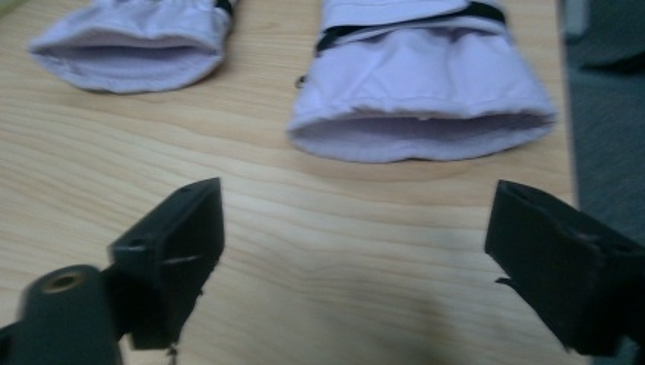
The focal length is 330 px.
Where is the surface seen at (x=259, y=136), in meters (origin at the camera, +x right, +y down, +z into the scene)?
(-0.035, -0.025, 0.183)

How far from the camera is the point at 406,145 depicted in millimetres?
154

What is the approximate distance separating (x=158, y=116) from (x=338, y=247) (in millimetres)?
140

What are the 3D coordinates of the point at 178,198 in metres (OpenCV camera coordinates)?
(-0.035, 0.004, 0.080)

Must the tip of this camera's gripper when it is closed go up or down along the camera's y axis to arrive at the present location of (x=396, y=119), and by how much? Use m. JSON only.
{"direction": "up", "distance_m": 0.036}

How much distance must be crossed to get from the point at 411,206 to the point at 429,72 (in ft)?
0.192

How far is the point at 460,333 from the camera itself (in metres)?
0.117

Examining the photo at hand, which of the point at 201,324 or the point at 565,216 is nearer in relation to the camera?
the point at 565,216

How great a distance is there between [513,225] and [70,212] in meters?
0.194

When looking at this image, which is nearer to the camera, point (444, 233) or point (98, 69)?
point (444, 233)

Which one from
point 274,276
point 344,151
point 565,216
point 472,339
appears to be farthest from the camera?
point 344,151

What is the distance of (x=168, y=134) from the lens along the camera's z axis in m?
0.191

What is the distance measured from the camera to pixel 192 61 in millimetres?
207

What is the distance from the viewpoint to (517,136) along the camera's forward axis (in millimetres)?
150

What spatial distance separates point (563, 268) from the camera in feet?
0.223

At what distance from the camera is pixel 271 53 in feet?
0.743

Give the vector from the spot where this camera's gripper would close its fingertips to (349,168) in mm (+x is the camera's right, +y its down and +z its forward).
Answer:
(5, -14, 52)

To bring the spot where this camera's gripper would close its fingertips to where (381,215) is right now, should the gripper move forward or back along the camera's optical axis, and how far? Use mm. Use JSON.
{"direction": "forward", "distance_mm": 35}

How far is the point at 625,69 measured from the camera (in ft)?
3.293

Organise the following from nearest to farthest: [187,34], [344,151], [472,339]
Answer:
[472,339]
[344,151]
[187,34]

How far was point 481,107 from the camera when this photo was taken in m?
0.133

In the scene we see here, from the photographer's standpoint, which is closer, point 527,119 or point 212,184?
point 212,184

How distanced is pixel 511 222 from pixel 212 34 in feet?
0.638

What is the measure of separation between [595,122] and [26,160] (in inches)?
48.20

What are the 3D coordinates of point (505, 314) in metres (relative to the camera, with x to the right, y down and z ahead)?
(0.067, 0.048, 0.119)

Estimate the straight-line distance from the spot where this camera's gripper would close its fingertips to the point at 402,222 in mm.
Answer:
42

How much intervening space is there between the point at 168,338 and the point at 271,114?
0.472ft
